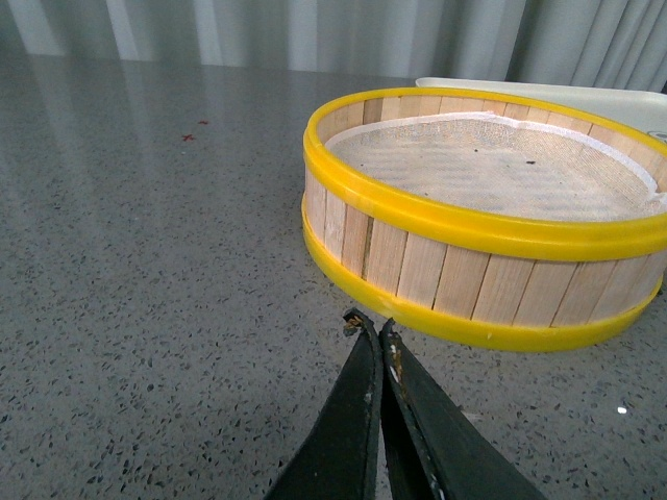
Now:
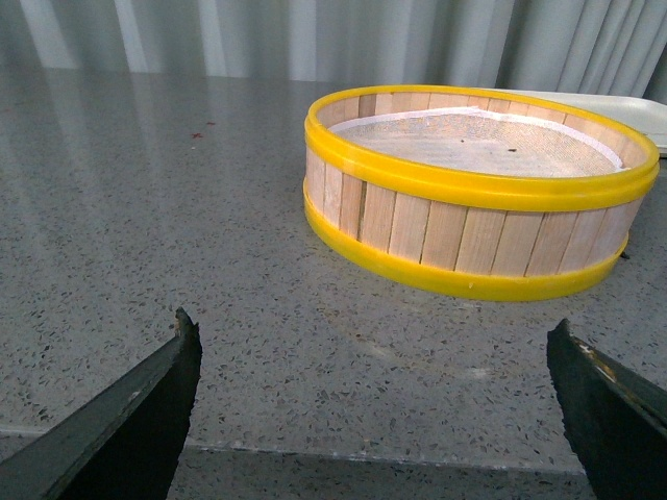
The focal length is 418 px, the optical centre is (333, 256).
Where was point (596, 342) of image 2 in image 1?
[633, 407]
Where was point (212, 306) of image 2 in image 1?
[197, 360]
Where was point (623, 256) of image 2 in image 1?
[658, 294]
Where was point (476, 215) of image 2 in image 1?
[500, 262]
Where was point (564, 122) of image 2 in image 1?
[589, 133]
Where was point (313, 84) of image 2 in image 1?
[313, 75]
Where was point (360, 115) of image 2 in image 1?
[364, 121]
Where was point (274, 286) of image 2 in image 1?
[268, 333]
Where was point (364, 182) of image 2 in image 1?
[370, 218]
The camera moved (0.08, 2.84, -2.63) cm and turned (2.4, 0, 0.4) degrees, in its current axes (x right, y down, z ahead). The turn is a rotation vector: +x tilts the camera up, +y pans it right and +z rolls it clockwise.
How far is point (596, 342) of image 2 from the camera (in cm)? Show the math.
Same point in image 1: (633, 407)
Lens distortion: small
Without the rotation = (633, 407) rotated by (-2.4, 0, -0.4) degrees = (639, 425)
Parallax in y = 425 - 342 = 83 px
Pixels from centre = 425 - 256 = 169 px
Depth = (focal length * move down - pixels from centre * move ahead) / parallax = (418 * 2.84 - 169 * (-2.63)) / 83 = (1187.12 - (-444.47)) / 83 = 1631.59 / 83 = 19.7 cm
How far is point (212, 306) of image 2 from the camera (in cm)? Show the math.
Same point in image 1: (197, 360)
Lens distortion: small
Without the rotation = (197, 360) rotated by (-2.4, 0, -0.4) degrees = (196, 380)
Parallax in y = 380 - 306 = 74 px
Pixels from centre = 380 - 256 = 124 px
Depth = (focal length * move down - pixels from centre * move ahead) / parallax = (418 * 2.84 - 124 * (-2.63)) / 74 = (1187.12 - (-326.12)) / 74 = 1513.24 / 74 = 20.4 cm
